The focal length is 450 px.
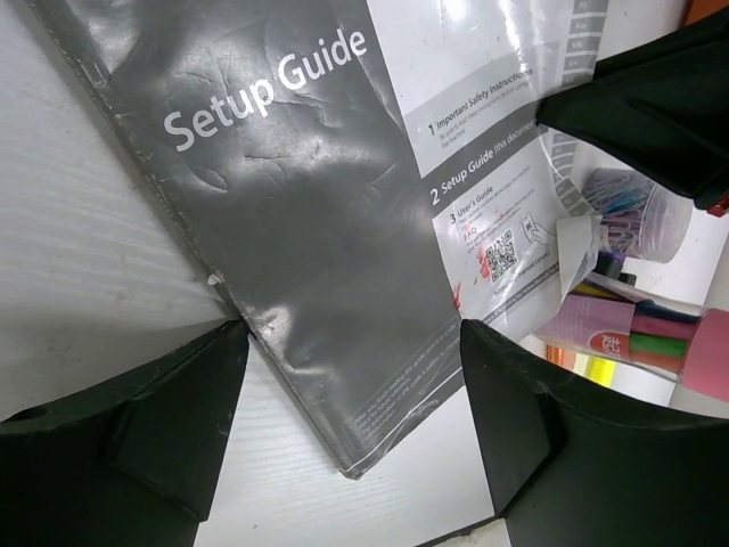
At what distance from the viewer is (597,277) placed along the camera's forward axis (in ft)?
0.84

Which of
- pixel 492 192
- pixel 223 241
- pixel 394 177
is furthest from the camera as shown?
pixel 492 192

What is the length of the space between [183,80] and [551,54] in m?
0.16

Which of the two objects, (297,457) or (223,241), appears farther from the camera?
(297,457)

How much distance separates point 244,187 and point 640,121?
177 millimetres

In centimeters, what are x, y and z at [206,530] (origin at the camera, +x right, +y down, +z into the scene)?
(-5.9, 9.1, 16.1)

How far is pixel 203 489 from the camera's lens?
0.11 m

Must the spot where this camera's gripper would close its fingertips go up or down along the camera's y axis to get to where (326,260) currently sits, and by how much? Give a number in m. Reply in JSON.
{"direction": "up", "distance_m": 0.023}

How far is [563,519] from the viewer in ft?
0.24

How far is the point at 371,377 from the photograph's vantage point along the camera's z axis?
19.0cm

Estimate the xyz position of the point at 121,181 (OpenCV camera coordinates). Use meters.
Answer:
(-0.064, -0.026, 0.115)

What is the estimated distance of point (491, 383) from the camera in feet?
0.36

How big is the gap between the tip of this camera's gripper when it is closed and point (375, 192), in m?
0.05

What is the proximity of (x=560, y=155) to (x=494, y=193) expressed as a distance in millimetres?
51

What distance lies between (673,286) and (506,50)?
1.596ft

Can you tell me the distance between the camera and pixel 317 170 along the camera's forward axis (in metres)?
0.15

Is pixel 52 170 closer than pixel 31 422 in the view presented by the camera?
No

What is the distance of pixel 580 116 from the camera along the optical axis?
20.4cm

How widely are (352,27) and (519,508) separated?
14.2cm

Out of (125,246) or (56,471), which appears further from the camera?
(125,246)

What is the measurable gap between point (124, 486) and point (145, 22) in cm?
10.6

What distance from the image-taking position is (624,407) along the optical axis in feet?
0.24

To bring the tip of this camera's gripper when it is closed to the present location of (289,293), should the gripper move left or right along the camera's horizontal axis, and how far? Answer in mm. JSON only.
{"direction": "left", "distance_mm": 21}

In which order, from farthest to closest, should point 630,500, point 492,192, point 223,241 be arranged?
point 492,192
point 223,241
point 630,500

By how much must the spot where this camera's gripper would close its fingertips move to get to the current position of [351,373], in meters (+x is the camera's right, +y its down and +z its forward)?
(-0.001, 0.022, 0.033)

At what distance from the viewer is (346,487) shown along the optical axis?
0.687 feet

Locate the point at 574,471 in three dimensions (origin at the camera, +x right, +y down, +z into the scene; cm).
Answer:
(3.2, 2.9, 6.7)
